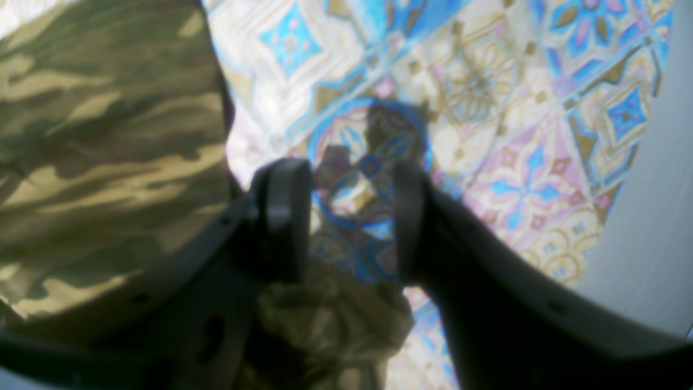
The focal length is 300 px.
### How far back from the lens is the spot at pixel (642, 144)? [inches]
About 9.2in.

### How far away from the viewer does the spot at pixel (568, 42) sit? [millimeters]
The spot at pixel (568, 42) sits about 201mm away.

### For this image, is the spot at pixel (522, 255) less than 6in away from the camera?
No.

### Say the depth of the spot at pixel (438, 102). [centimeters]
The camera is 20.0cm from the spot at pixel (438, 102).

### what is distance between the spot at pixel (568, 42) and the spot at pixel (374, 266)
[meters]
~0.207m

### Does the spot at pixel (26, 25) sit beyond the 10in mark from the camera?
No.

